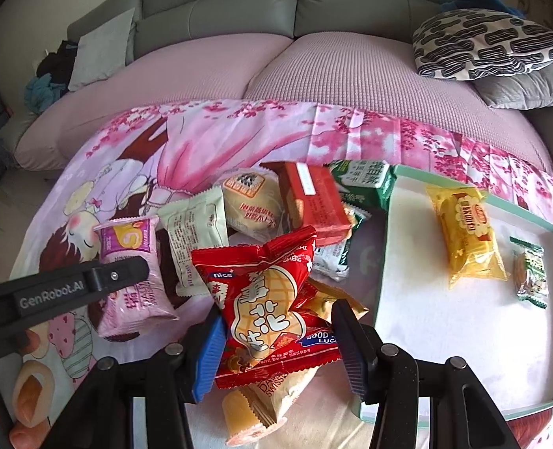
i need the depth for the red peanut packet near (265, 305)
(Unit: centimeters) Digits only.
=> 9.9
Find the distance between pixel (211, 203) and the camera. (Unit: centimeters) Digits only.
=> 19.6
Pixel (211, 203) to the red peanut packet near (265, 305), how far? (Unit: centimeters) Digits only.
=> 12.1
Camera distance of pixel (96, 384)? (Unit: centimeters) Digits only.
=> 4.8
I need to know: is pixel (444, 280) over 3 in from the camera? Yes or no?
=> yes
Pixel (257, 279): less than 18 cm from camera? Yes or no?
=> yes
